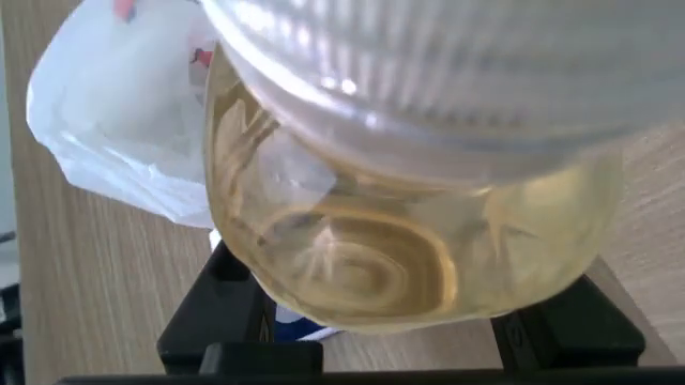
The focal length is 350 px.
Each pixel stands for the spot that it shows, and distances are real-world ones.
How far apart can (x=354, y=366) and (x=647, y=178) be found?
0.264 m

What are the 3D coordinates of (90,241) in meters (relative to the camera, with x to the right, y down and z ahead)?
(-0.179, 0.036, 0.246)

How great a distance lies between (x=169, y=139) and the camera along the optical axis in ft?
0.954

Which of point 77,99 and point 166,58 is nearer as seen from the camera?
point 77,99

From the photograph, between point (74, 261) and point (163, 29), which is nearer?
point (74, 261)

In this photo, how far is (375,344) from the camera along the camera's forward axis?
262 millimetres

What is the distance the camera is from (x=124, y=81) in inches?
10.89

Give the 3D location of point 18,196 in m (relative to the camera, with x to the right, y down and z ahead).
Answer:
(-0.231, 0.004, 0.248)

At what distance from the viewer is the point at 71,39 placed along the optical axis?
248 mm

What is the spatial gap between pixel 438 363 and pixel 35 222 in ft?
1.014

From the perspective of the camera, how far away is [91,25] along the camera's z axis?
10.27 inches

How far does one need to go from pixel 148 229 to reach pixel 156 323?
0.069 metres

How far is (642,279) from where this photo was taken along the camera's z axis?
0.286 metres

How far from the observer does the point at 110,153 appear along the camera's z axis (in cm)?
20.7

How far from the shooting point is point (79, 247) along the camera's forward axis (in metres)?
0.242

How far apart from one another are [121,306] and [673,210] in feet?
1.319

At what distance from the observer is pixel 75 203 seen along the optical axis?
255 millimetres

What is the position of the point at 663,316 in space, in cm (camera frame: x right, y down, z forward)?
(26.0, 10.2, 27.9)

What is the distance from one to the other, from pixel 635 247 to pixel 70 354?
421 millimetres

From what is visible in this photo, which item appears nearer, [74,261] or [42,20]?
[74,261]

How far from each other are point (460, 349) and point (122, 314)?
246 mm
